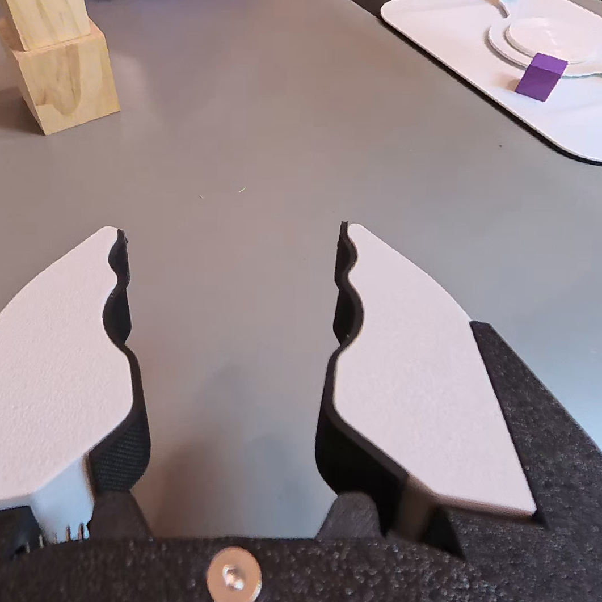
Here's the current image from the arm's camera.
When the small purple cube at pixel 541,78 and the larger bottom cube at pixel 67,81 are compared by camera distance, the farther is the small purple cube.
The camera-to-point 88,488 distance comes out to 6.6 cm.
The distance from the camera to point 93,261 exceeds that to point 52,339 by 2.0 cm.
